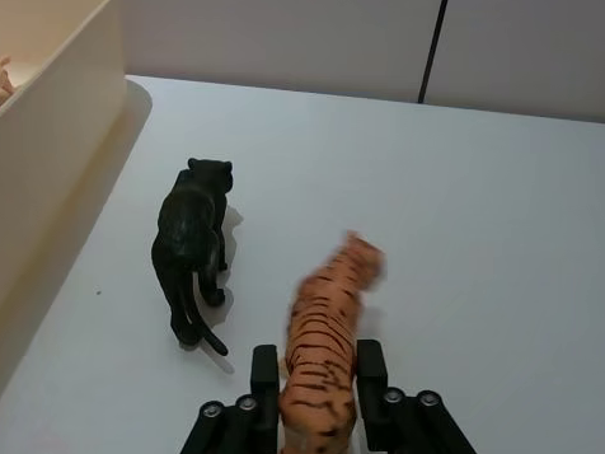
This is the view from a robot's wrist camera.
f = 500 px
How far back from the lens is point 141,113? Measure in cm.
34.8
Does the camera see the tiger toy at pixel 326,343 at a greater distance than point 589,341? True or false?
False
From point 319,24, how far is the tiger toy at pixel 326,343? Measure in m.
0.280
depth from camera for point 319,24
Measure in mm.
371
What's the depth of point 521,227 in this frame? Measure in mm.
292
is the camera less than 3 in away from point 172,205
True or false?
False
